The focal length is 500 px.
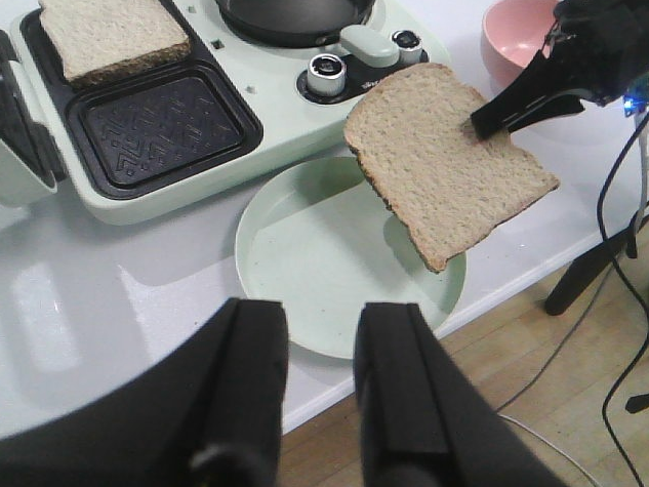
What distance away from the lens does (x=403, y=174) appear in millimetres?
366

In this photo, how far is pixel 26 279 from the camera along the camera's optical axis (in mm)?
392

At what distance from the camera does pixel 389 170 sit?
36.7cm

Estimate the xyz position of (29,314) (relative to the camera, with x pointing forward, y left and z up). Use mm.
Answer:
(378, 218, -52)

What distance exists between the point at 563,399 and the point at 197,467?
129.2 cm

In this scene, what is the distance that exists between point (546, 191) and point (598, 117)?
239 millimetres

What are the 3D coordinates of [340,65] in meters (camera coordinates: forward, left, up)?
(0.424, -0.014, 0.152)

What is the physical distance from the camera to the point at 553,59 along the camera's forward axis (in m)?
0.320

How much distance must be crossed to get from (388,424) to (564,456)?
1.244 m

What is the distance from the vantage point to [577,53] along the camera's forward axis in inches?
12.21

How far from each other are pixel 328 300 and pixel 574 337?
1085mm

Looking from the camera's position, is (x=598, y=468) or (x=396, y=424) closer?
(x=396, y=424)

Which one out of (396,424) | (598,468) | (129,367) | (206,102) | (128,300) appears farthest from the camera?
(598,468)

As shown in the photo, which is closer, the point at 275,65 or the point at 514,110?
the point at 514,110

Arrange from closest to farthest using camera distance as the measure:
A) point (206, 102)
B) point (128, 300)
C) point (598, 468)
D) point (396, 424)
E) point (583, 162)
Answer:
point (396, 424) → point (128, 300) → point (206, 102) → point (583, 162) → point (598, 468)

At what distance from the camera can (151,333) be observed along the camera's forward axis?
37.7 centimetres

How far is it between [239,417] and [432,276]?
0.344m

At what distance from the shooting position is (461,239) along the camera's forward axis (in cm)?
35.2

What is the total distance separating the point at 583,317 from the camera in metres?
1.295

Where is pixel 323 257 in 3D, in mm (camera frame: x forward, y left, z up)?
(411, 1, -12)

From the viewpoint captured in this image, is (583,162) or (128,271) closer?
(128,271)

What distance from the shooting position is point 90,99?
1.352 feet
